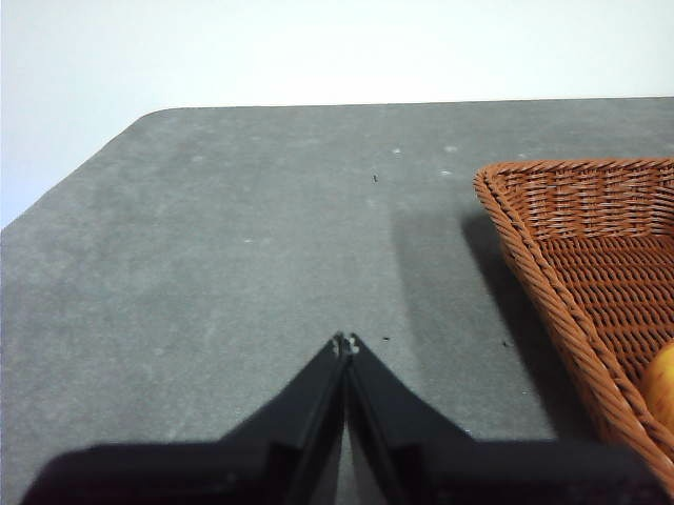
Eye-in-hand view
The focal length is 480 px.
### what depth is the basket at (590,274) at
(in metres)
The camera is 0.341 m from the basket at (590,274).

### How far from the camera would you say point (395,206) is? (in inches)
The depth is 17.9 in.

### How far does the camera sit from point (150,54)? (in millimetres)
691 mm, roughly.

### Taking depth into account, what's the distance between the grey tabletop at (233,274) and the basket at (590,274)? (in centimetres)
They're about 26.1 cm apart.

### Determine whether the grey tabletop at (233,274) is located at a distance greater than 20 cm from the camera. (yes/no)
Yes

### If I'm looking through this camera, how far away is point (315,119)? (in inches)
It's 27.0 in away.

